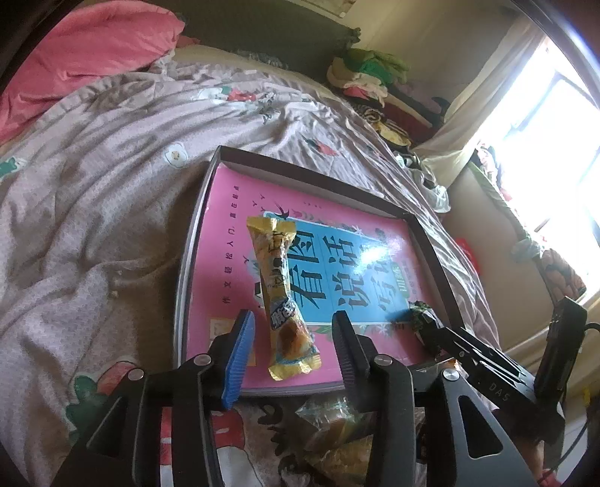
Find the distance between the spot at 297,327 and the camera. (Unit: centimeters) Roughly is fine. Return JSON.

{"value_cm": 14}

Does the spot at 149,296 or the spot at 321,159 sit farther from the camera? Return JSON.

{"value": "spot at 321,159"}

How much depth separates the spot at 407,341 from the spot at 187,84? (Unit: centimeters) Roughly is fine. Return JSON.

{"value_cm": 12}

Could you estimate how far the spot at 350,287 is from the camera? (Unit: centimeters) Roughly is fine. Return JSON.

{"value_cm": 22}

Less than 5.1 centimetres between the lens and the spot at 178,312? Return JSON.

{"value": false}

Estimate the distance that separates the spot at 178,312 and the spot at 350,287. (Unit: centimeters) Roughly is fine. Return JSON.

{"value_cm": 16}

